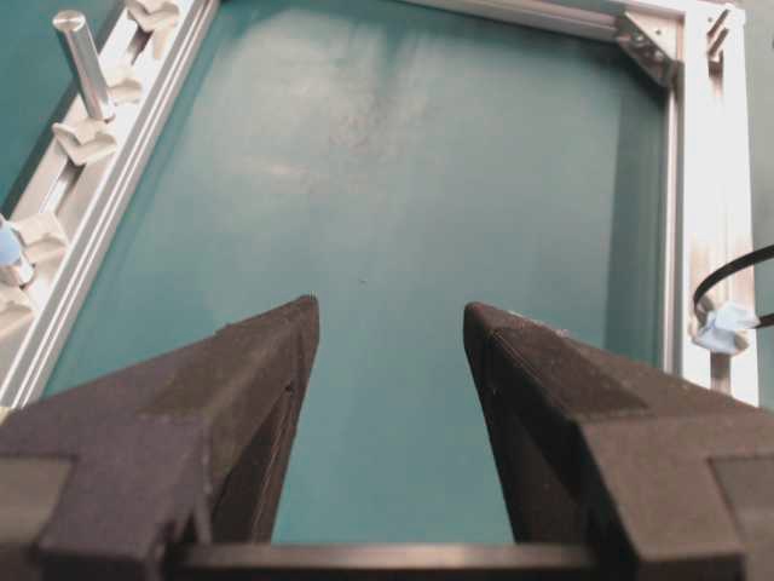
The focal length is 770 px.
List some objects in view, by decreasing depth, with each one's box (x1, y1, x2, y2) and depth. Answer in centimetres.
1. aluminum frame: [0, 0, 758, 407]; 34.0 cm
2. white plastic holder: [104, 62, 143, 105]; 33.8 cm
3. white plastic holder: [52, 117, 117, 167]; 32.2 cm
4. white plastic holder: [12, 212, 68, 265]; 29.7 cm
5. metal rod: [53, 10, 114, 121]; 28.8 cm

